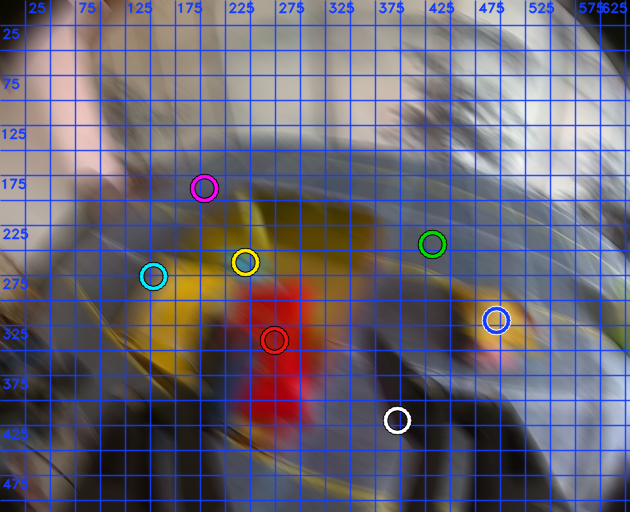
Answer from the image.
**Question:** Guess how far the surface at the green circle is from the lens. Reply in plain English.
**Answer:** That's 0.275 m.

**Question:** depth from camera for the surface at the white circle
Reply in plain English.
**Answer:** Looks like 0.065 m.

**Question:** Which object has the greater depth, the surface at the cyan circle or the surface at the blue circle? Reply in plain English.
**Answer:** The surface at the cyan circle.

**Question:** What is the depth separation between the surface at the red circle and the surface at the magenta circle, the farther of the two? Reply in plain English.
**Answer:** Around 0.274 m deeper.

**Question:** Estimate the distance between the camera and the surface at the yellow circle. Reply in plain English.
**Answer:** 0.238 m, roughly.

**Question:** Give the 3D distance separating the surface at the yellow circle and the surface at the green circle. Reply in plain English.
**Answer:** It's about 0.223 m.

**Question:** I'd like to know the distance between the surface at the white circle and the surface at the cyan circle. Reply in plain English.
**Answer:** ~0.323 m

